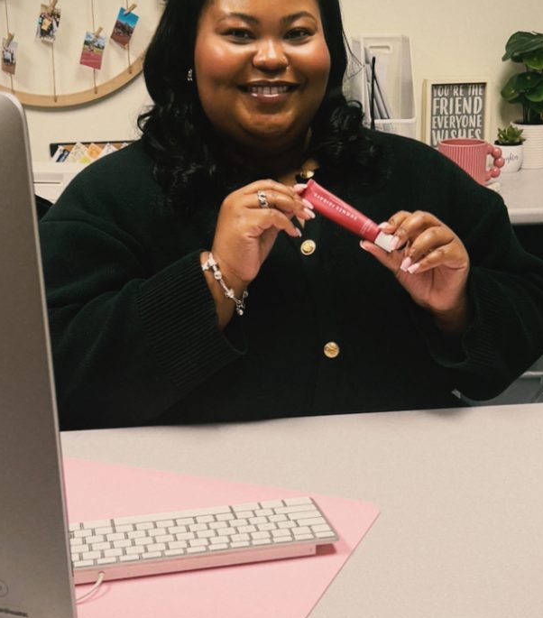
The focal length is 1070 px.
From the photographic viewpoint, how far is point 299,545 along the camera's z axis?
1.03 meters

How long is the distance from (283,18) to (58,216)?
431 mm

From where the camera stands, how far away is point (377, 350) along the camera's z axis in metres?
1.57

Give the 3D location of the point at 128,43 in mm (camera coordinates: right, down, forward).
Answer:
(-368, -684, 2740)

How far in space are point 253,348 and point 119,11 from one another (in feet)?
4.91

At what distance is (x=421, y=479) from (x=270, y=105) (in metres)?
0.62

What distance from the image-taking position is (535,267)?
1591mm

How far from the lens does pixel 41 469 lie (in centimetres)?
74

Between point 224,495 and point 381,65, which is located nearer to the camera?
point 224,495

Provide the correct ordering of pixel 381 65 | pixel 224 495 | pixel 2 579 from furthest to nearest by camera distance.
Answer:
pixel 381 65 > pixel 224 495 > pixel 2 579

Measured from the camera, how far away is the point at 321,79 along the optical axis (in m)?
1.56

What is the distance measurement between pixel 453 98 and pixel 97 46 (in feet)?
3.07

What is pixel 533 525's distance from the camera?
108cm

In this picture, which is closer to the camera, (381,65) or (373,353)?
(373,353)

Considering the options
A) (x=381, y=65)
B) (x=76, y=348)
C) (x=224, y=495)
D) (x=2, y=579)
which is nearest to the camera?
(x=2, y=579)

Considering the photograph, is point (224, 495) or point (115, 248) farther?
point (115, 248)

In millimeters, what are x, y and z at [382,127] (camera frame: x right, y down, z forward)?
(259, -422, 2464)

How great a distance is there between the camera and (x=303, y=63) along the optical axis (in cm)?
153

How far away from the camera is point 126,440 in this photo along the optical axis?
1.31 m

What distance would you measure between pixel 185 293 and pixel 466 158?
1359 mm

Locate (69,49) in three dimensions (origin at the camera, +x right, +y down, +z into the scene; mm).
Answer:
(-518, -669, 2738)

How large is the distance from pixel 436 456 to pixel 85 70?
1843 millimetres

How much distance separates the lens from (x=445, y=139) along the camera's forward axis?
2788mm
